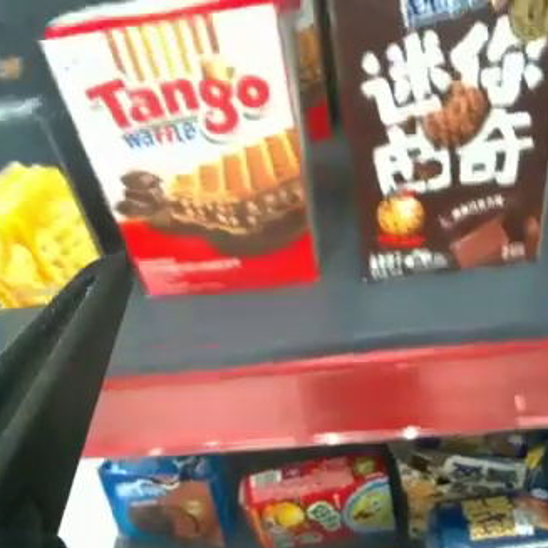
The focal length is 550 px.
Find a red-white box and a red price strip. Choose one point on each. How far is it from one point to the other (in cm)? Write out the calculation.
Red-white box: pixel (203, 143), depth ≈ 25.4 cm
Red price strip: pixel (317, 394), depth ≈ 26.2 cm
Gap across the image ≈ 12.8 cm
Depth gap = 26.2 - 25.4 = 0.8 cm
Straight-line distance = √(gap across the image² + depth gap²) = √(12.8² + 0.8²) = 12.8 cm
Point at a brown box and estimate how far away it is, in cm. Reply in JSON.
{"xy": [453, 136], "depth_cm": 24.4}
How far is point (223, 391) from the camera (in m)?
0.265
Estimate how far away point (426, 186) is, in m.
0.259
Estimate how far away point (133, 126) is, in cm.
25.0
